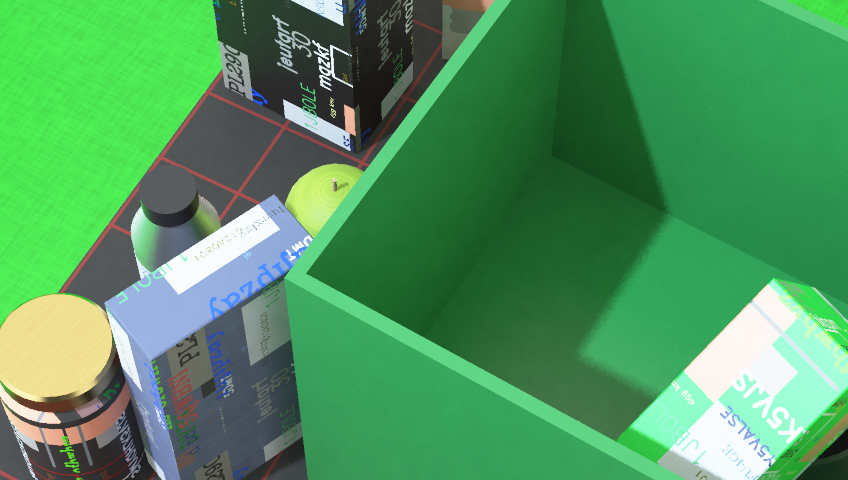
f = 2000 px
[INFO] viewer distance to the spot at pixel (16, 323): 39.2 in
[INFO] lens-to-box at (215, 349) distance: 37.6 in
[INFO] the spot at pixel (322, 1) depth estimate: 42.6 in
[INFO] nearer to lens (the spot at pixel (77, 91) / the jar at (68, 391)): The jar at (68, 391)
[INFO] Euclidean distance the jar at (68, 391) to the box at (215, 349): 3.2 in
